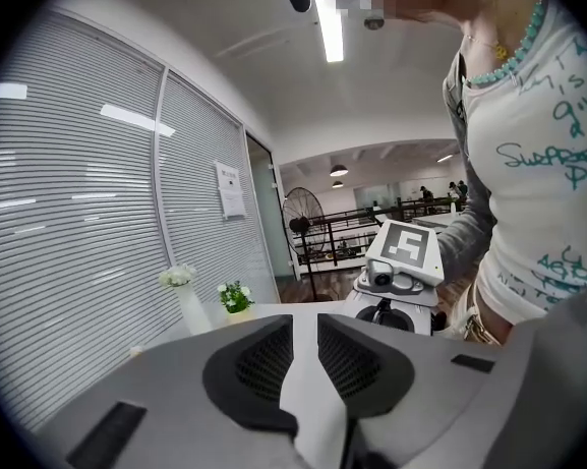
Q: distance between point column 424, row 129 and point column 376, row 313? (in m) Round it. 3.5 m.
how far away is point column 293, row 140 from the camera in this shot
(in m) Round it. 2.6 m.
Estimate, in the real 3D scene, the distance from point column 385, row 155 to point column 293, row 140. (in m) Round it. 2.1 m.
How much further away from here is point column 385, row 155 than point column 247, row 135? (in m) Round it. 1.0 m.
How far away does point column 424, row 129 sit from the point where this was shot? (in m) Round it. 1.9 m.
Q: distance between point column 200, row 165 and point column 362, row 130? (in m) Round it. 2.6 m.
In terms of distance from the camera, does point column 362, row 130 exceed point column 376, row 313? Yep.
